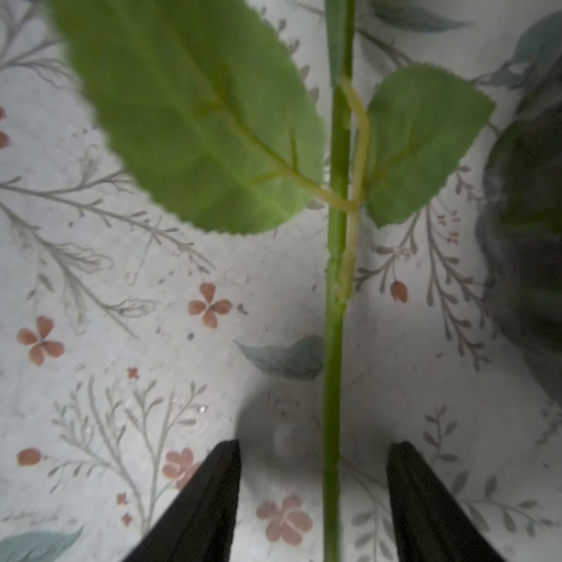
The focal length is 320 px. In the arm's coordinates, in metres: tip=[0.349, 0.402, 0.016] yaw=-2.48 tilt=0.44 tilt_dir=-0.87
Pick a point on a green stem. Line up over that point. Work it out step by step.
Green stem: at (339, 44)
Spot straight below the gripper: (320, 453)
Gap right in the picture ≈ 0.005 m
Gap up in the picture ≈ 0.112 m
Picture right, in the arm's axes = (cos(yaw), sin(yaw)) = (cos(-2.48), sin(-2.48)) = (-0.789, -0.614)
Picture up, in the arm's axes = (-sin(yaw), cos(yaw)) = (0.614, -0.789)
Move = gap right × picture right + gap up × picture up = 0.005 × (-0.789, -0.614) + 0.112 × (0.614, -0.789) = (0.065, -0.091) m
Target = tip + move = (0.349, 0.402) + (0.065, -0.091) = (0.414, 0.311) m
Length of the move = √(0.065² + (-0.091)²) = 0.112 m
Lined up before moving (within 0.02 m)? 0.112 ≥ 0.02, so no
